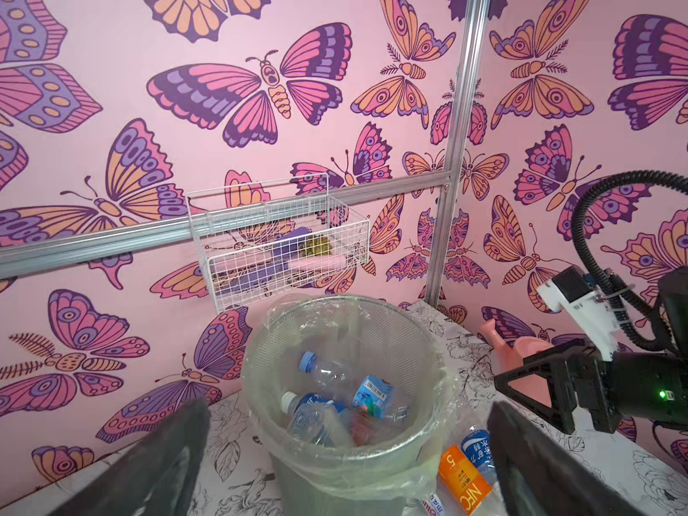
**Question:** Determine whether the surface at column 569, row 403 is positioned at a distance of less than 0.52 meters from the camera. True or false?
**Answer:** true

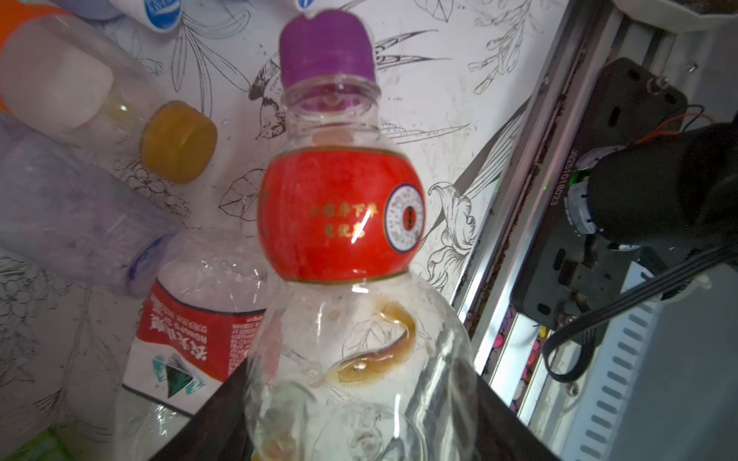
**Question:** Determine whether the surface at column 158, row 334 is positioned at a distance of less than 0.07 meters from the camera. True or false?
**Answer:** false

